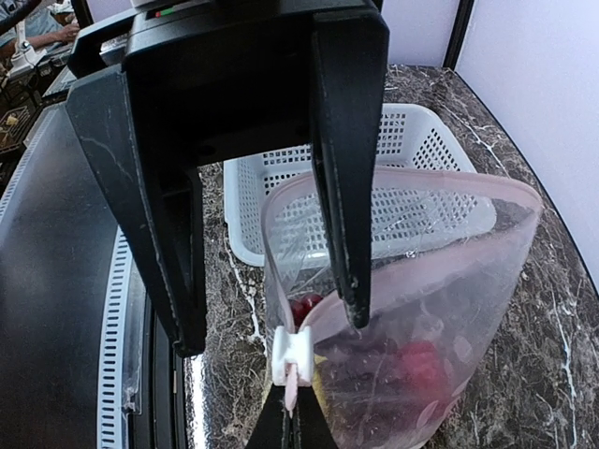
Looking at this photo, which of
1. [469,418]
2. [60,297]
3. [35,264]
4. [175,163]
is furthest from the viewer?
[35,264]

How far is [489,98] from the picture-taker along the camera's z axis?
696mm

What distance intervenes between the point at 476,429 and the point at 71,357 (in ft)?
1.846

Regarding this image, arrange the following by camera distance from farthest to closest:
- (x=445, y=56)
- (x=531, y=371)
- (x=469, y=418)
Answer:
(x=445, y=56), (x=531, y=371), (x=469, y=418)

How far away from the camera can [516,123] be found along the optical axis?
2.010 feet

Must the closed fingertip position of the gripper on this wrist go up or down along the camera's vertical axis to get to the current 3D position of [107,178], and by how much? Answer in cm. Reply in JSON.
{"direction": "up", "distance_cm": 6.4}

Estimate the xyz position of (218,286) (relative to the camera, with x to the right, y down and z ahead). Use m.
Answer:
(-0.100, 0.085, 0.432)

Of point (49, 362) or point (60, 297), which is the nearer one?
point (49, 362)

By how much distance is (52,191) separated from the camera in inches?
21.15

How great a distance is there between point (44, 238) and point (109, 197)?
0.575 m

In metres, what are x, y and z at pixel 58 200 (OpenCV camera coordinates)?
(-0.463, -0.049, 0.524)

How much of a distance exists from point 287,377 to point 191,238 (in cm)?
5.4

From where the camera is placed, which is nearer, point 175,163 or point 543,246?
point 175,163

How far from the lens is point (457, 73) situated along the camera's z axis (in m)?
0.816

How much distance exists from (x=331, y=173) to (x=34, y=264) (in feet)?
1.977

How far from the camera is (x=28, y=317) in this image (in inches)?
15.28

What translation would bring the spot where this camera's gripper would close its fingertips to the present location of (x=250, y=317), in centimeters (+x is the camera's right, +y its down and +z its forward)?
(-5.3, 6.9, 31.4)

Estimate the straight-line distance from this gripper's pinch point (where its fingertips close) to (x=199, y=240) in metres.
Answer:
0.059

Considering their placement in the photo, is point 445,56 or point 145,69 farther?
point 445,56

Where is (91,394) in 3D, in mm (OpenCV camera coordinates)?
(-270, 229, 334)

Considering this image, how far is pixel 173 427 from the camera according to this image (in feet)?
1.061

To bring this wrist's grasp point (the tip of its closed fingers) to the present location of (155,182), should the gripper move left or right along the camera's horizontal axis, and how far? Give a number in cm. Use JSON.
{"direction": "left", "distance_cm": 3.7}

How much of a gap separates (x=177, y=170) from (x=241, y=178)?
1.088ft

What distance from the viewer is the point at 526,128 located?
58.2cm

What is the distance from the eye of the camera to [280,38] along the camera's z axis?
0.075m

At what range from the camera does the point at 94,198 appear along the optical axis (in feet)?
1.716

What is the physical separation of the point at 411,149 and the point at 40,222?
0.715m
